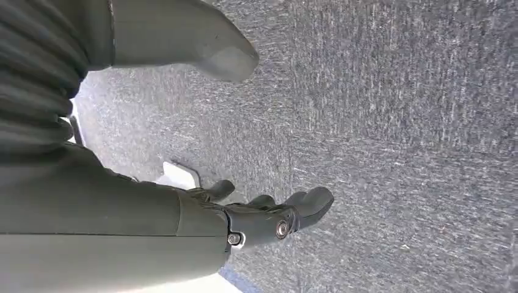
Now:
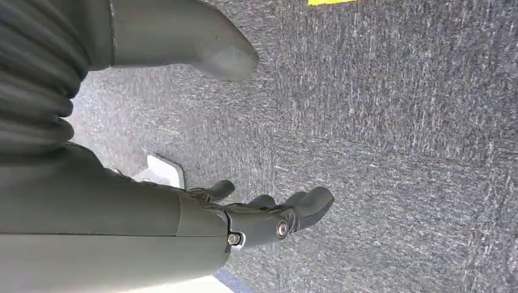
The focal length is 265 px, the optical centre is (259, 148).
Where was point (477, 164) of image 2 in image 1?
[517, 157]
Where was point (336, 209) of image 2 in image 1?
[359, 211]
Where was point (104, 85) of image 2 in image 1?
[121, 95]
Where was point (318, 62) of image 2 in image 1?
[335, 58]
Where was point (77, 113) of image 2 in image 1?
[95, 124]
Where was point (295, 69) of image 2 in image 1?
[312, 66]
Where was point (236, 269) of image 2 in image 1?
[254, 276]
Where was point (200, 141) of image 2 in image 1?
[215, 146]
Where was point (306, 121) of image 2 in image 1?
[324, 120]
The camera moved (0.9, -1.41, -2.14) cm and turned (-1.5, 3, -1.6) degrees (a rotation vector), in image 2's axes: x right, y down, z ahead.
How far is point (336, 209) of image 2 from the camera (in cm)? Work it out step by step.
Same point in image 1: (359, 211)
Lens distortion: small
Corrected for the turn = (359, 211) rotated by (1.5, -3, 1.6) degrees = (341, 205)
Disparity in x = 341 − 336 = 5 px, too small to triangulate
Estimated depth ≈ 75.0 cm
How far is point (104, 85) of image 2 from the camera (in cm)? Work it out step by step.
Same point in image 1: (121, 95)
Lens distortion: small
Corrected for the turn = (121, 95) rotated by (1.5, -3, 1.6) degrees = (104, 82)
Disparity in y = 82 − 85 = -3 px, too small to triangulate
Estimated depth ≈ 158.7 cm
